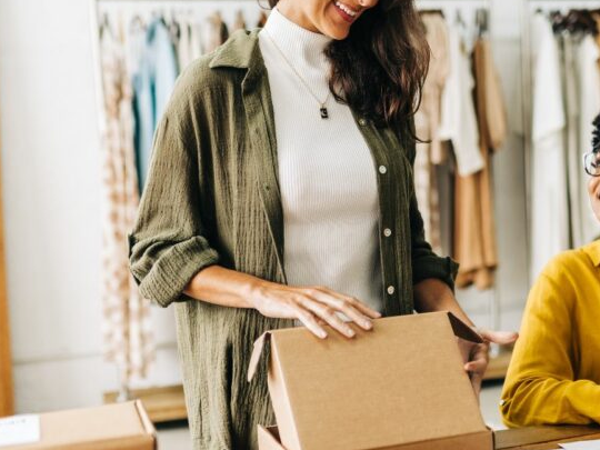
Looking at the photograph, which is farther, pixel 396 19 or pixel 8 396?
pixel 8 396

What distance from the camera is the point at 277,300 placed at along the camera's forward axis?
142 cm

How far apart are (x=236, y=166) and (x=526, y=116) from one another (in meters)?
3.17

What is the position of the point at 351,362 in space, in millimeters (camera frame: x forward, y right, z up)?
(1291, 69, -182)

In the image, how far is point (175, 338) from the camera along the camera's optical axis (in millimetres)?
4396

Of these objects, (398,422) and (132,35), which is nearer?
(398,422)

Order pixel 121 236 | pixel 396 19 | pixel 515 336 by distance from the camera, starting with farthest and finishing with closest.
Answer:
pixel 121 236 → pixel 396 19 → pixel 515 336

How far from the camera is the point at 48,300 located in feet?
14.4

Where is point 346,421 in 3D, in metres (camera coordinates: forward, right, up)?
(1.24, 0.06, -0.25)

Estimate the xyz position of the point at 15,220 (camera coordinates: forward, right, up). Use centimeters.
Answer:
(434, -121, 2)

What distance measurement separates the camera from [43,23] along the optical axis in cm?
429

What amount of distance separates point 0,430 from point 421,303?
852 millimetres

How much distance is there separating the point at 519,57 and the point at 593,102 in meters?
0.60

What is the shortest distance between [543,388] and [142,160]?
2610mm

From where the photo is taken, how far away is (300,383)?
1.27 meters

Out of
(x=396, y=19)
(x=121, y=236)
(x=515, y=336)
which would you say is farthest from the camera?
(x=121, y=236)

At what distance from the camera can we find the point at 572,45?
4.38 meters

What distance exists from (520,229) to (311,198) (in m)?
3.32

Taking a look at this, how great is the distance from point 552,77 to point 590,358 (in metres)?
2.57

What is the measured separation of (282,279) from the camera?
5.33ft

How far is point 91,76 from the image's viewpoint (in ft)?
14.3

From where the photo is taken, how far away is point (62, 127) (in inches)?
171

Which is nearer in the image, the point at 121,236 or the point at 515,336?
the point at 515,336
